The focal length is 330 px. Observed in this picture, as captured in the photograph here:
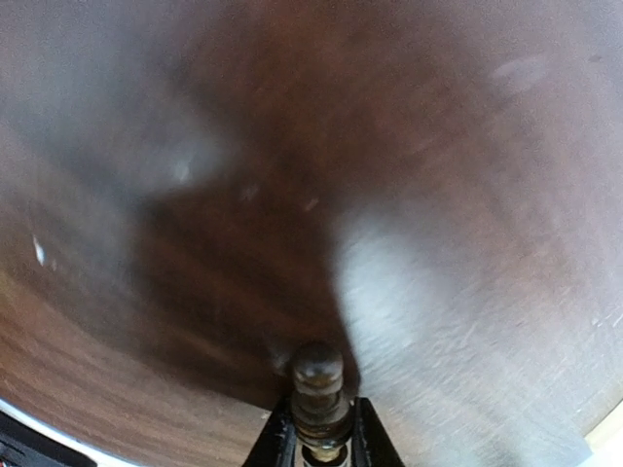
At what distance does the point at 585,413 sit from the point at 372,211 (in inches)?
10.89

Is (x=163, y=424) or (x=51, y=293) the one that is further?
(x=163, y=424)

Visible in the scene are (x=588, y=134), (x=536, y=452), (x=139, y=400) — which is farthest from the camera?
(x=536, y=452)

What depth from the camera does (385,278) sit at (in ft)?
0.24

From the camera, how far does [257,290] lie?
70 mm

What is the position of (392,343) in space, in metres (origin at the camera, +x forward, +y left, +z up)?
(0.085, -0.020, -0.027)

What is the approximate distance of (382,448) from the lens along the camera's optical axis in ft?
0.21

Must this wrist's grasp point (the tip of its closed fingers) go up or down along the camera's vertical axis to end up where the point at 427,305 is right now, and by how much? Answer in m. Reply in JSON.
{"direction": "up", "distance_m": 0.037}

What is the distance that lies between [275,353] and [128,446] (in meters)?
0.09

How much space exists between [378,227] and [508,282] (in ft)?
0.15

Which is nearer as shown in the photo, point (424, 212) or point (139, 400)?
point (424, 212)

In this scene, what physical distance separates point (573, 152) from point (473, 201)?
3.3 cm

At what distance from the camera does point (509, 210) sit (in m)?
0.07

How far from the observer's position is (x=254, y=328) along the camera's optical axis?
7.5 cm

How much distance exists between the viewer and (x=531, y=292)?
8.5 cm

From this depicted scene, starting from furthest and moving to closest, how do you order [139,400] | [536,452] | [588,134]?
[536,452] > [139,400] > [588,134]

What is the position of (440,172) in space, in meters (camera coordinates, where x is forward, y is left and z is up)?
(0.062, -0.024, 0.014)

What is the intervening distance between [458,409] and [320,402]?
70mm

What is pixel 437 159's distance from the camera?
0.197ft

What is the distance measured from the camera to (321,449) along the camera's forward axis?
86 mm

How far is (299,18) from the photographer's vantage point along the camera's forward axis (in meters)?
0.04

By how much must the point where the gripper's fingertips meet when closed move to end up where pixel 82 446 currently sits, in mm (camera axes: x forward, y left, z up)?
(9, 110, -39)

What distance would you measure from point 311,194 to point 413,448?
0.13 metres

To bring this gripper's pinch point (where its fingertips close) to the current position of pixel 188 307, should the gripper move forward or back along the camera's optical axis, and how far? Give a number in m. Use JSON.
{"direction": "back", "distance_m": 0.023}

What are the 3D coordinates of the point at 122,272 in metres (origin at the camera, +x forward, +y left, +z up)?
(0.063, 0.044, -0.007)

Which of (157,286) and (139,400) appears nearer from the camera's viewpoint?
(157,286)

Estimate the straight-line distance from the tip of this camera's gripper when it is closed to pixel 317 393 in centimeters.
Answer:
1.9
